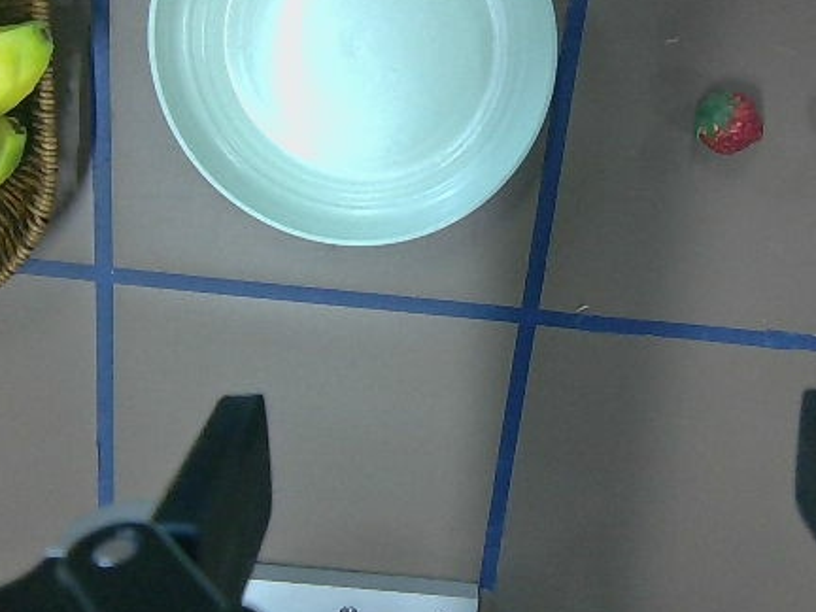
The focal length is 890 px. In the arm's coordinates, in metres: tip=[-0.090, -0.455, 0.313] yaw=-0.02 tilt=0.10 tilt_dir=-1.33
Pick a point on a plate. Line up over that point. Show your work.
Plate: pixel (354, 33)
Going straight down, the gripper lands at: (487, 94)
Error right in the image ~ -0.066 m
Error up in the image ~ 0.032 m
Image right, in the arm's axes = (cos(yaw), sin(yaw)) = (cos(-0.02), sin(-0.02)) = (1.000, -0.020)
Image up, in the arm's axes = (-sin(yaw), cos(yaw)) = (0.020, 1.000)
Move = error right * image right + error up * image up = -0.066 * (1.000, -0.020) + 0.032 * (0.020, 1.000) = (-0.065, 0.033) m
Target = tip + move = (-0.090, -0.455) + (-0.065, 0.033) = (-0.155, -0.422) m
Length of the move = sqrt((-0.065)**2 + 0.033**2) = 0.073 m
Lined up before the move (within 0.02 m)? 0.073 >= 0.02, so no
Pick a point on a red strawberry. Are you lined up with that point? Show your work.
Red strawberry: pixel (728, 121)
Going straight down, the gripper lands at: (487, 94)
Error right in the image ~ 0.118 m
Error up in the image ~ -0.013 m
Image right, in the arm's axes = (cos(yaw), sin(yaw)) = (cos(-0.02), sin(-0.02)) = (1.000, -0.020)
Image up, in the arm's axes = (-sin(yaw), cos(yaw)) = (0.020, 1.000)
Move = error right * image right + error up * image up = 0.118 * (1.000, -0.020) + (-0.013) * (0.020, 1.000) = (0.118, -0.015) m
Target = tip + move = (-0.090, -0.455) + (0.118, -0.015) = (0.028, -0.470) m
Length of the move = sqrt(0.118**2 + (-0.015)**2) = 0.119 m
Lined up (within 0.02 m)? 0.119 >= 0.02, so no
